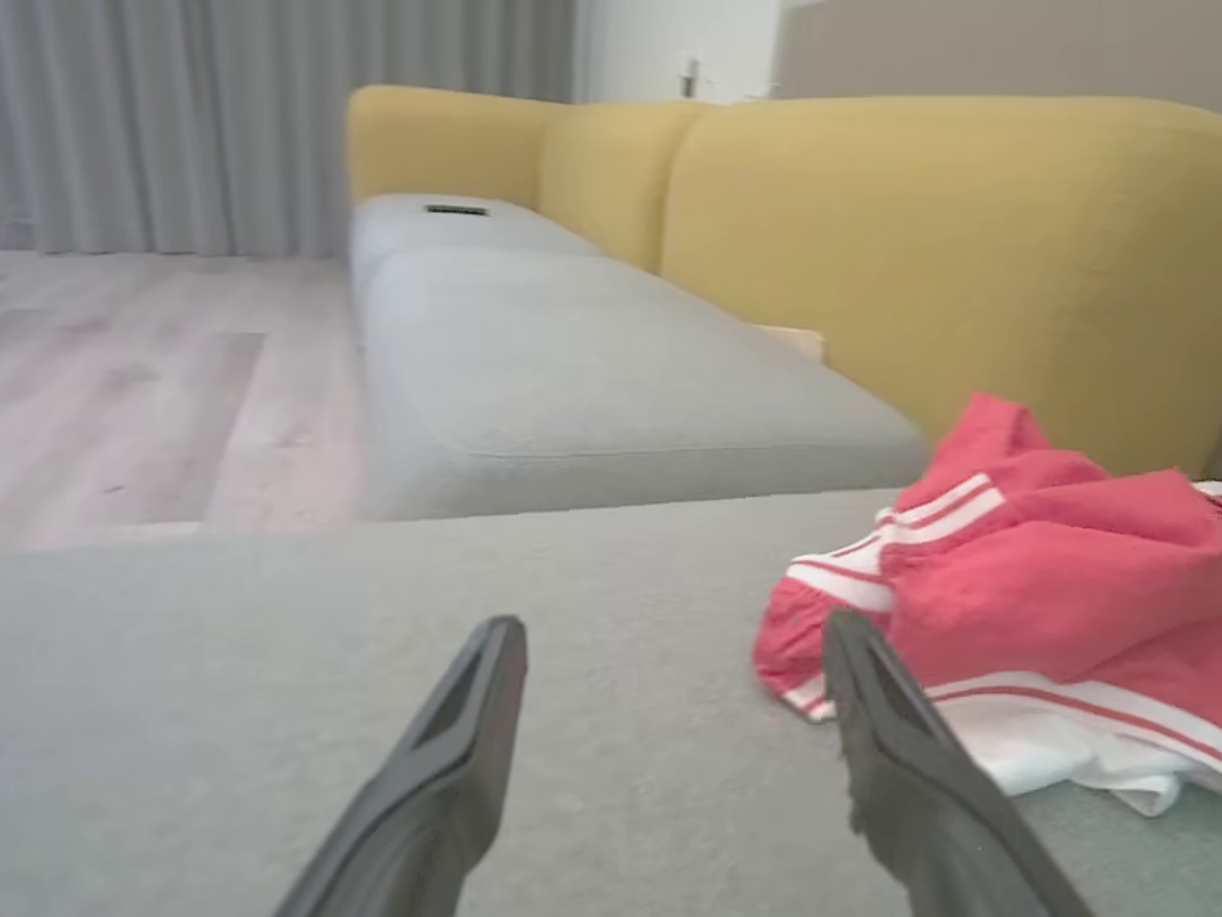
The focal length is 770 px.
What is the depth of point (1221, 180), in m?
0.69
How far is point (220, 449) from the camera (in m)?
1.42
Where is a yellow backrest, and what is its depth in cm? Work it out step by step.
Position in the image: (1023, 250)
Opposite edges: (938, 434), (1006, 98)
Apparent size = sqrt((1006 - 938)**2 + (434 - 98)**2) = 343 px
True size ~ 37.0 cm
Distance from the camera = focal length * true size / apparent size = 770 * 37.0 / 343 = 83.1 cm
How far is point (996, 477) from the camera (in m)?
0.34
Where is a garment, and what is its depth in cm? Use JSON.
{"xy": [1043, 573], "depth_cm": 27.3}
